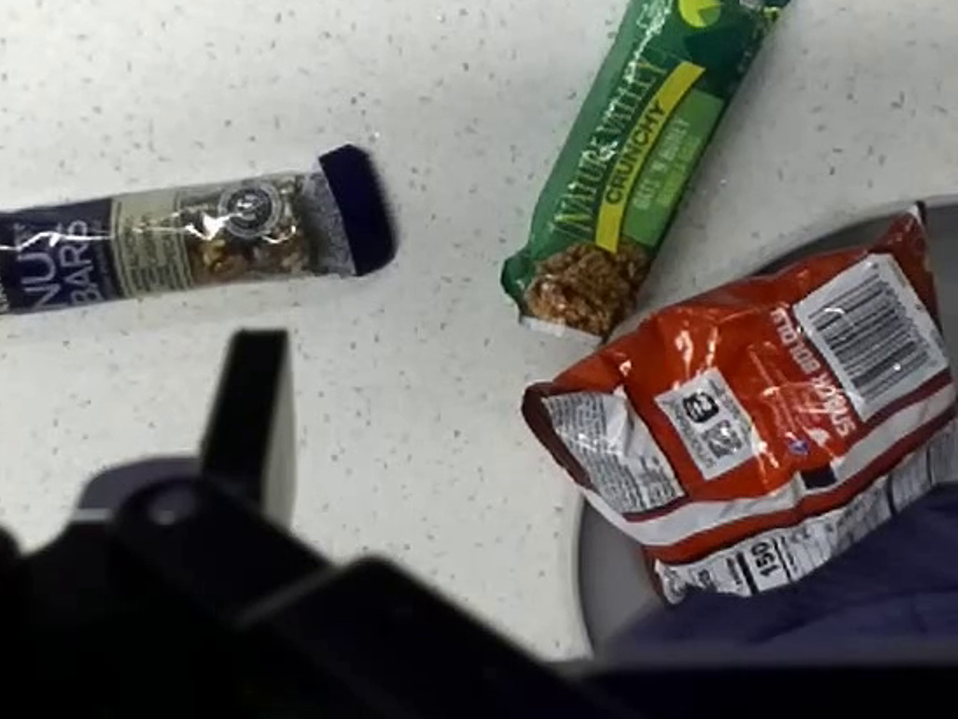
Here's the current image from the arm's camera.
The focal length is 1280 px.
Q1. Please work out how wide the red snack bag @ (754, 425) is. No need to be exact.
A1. About 11 centimeters

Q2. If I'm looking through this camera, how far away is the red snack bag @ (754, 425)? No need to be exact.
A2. About 38 centimeters

